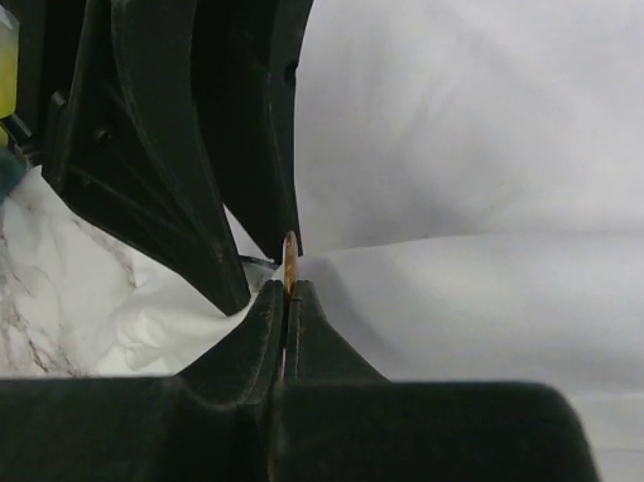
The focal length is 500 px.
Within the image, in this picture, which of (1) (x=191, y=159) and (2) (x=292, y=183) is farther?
(2) (x=292, y=183)

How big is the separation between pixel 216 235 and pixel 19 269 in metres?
0.293

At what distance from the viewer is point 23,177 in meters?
0.388

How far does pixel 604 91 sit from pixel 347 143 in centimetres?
13.5

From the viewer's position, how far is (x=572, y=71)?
0.253 metres

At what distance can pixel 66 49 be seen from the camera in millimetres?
131

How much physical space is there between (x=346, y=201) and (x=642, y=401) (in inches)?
6.70

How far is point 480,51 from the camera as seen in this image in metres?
0.272

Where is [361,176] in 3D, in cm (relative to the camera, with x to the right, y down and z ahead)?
(2.3, -3.7, 28.4)

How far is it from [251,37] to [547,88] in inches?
6.81

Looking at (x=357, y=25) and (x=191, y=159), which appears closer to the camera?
(x=191, y=159)

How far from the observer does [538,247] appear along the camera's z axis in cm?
24.4

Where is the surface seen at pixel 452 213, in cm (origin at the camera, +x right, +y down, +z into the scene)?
(6.9, -1.4, 26.3)

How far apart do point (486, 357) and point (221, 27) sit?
0.628 feet

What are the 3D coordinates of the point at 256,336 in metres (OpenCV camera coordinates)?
(-0.013, 0.019, 0.100)

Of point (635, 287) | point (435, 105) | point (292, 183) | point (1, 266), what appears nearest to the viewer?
point (292, 183)

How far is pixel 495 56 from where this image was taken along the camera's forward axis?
0.269 metres

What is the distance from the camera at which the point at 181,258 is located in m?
0.175

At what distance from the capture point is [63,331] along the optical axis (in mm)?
345

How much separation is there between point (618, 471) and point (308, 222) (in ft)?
0.625

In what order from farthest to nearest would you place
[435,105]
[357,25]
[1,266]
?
[1,266]
[357,25]
[435,105]

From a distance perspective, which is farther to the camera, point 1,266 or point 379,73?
point 1,266

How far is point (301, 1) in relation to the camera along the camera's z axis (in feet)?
0.492
